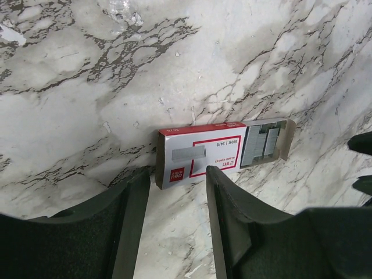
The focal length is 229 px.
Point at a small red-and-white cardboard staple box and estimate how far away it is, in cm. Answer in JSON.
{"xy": [197, 154], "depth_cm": 15.2}
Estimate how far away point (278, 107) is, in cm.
19.7
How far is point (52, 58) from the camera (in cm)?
10.4
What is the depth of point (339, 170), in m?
0.31
